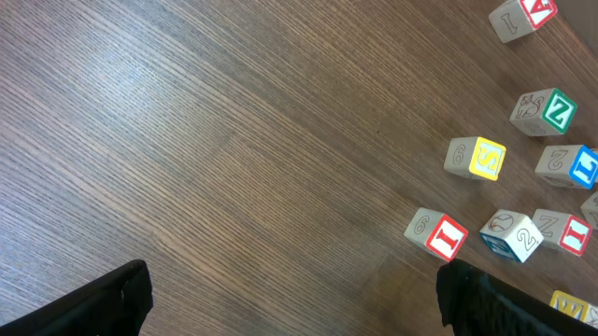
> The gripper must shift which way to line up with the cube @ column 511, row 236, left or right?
Right
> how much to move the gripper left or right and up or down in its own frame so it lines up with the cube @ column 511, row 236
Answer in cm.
Right 17.8 centimeters, down 9.0 centimeters
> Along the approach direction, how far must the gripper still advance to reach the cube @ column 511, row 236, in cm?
13.1 centimeters
